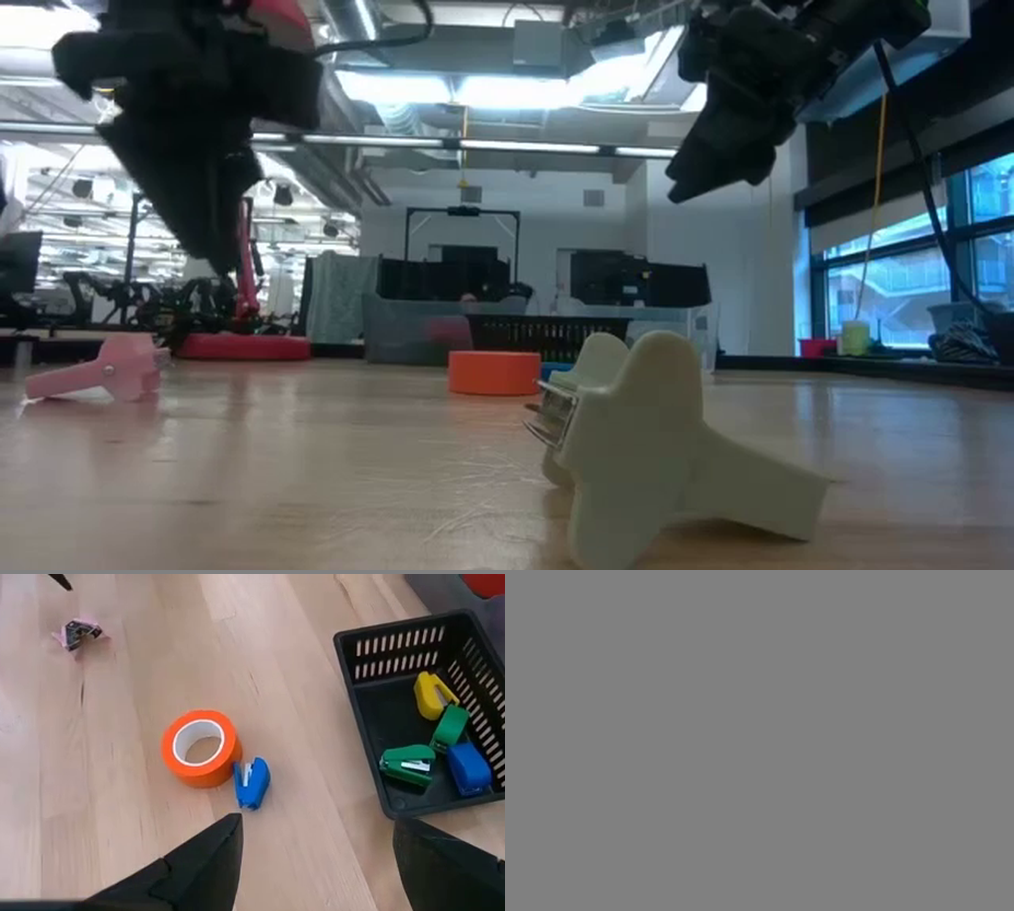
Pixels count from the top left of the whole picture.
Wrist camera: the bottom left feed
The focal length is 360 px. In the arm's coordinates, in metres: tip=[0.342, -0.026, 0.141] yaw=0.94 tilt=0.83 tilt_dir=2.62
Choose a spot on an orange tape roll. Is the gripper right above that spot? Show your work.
Orange tape roll: at (200, 747)
Where the gripper would land: (330, 895)
Error right in the image ≈ -0.104 m
Error up in the image ≈ 0.121 m
Image right, in the arm's axes = (cos(yaw), sin(yaw)) = (cos(0.94), sin(0.94)) = (0.590, 0.808)
Image up, in the arm's axes = (-sin(yaw), cos(yaw)) = (-0.808, 0.590)
Move = error right × image right + error up × image up = -0.104 × (0.590, 0.808) + 0.121 × (-0.808, 0.590) = (-0.159, -0.013) m
New position = tip + move = (0.342, -0.026) + (-0.159, -0.013) = (0.183, -0.039) m
Distance to move = √((-0.159)² + (-0.013)²) = 0.160 m
Lined up (within 0.02 m)? 0.160 ≥ 0.02, so no
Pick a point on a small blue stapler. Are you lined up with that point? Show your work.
Small blue stapler: at (251, 782)
Where the gripper would land: (330, 895)
Error right in the image ≈ -0.055 m
Error up in the image ≈ 0.080 m
Image right, in the arm's axes = (cos(yaw), sin(yaw)) = (cos(0.94), sin(0.94)) = (0.590, 0.808)
Image up, in the arm's axes = (-sin(yaw), cos(yaw)) = (-0.808, 0.590)
Move = error right × image right + error up × image up = -0.055 × (0.590, 0.808) + 0.080 × (-0.808, 0.590) = (-0.097, 0.003) m
New position = tip + move = (0.342, -0.026) + (-0.097, 0.003) = (0.245, -0.023) m
Distance to move = √((-0.097)² + 0.003²) = 0.097 m
Lined up (within 0.02 m)? 0.097 ≥ 0.02, so no
